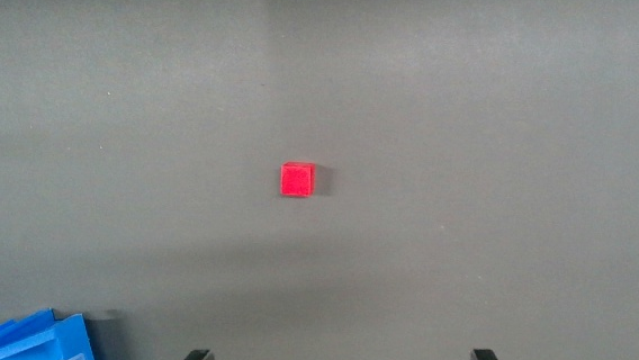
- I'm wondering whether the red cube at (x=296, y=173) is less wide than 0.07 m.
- yep
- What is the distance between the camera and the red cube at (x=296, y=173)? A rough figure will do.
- roughly 53 cm
